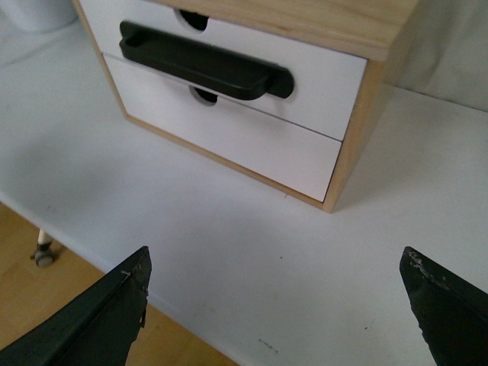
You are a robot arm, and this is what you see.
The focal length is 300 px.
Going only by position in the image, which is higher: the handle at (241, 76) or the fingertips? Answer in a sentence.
In the image, the handle at (241, 76) appears higher than the fingertips.

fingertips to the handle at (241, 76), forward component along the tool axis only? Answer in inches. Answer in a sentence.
For the fingertips to be even with the handle, the arm must advance 7.6in.

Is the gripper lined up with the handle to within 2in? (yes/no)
yes

